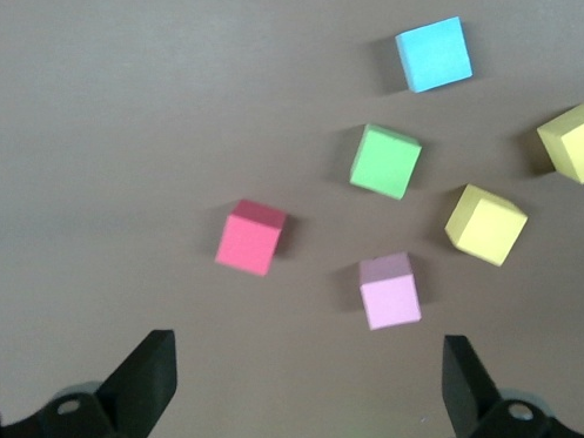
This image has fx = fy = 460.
Question: If the green block @ [386, 160] and the pink block @ [253, 230] exchange spots in this image, where does the green block @ [386, 160] sit relative to the pink block @ [253, 230], left or right?
Answer: Left.

Question: If the camera had to face away from the green block @ [386, 160], which way would it rotate, right or left?
Answer: Left.

Question: In a horizontally flipped copy of this photo, which side of the pink block @ [253, 230] would the small matte yellow foam cube @ [484, 224] be on: right or left?
Answer: Left.

Question: Taking x to grow rightward, would the offset dx = x_centre - x_object for the small matte yellow foam cube @ [484, 224] be positive or negative?
Answer: Negative.

Question: Were the photo printed and hung upside down on a wall, which of the pink block @ [253, 230] or the green block @ [386, 160] would be seen nearer the floor?
Answer: The green block.

